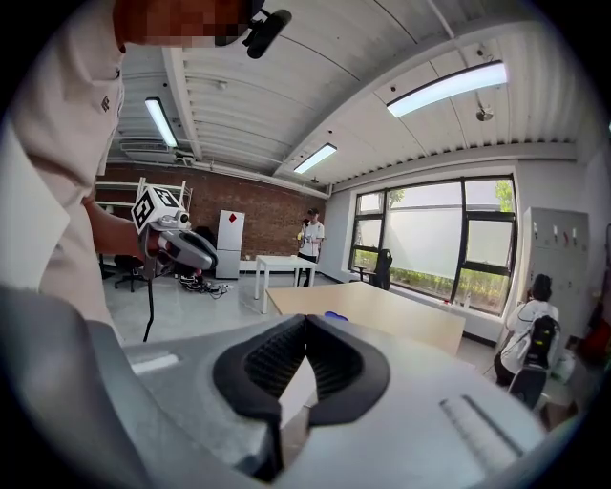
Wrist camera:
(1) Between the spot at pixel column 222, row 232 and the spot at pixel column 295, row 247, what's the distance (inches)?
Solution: 88.9in
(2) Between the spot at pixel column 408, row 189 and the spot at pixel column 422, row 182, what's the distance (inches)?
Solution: 15.0in
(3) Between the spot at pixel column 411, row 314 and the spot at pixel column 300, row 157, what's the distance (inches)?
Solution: 135.6in
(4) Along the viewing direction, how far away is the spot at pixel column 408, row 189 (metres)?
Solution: 2.876m
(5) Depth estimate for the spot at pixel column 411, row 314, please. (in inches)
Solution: 29.9in
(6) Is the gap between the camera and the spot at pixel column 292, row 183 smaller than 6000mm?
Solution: Yep
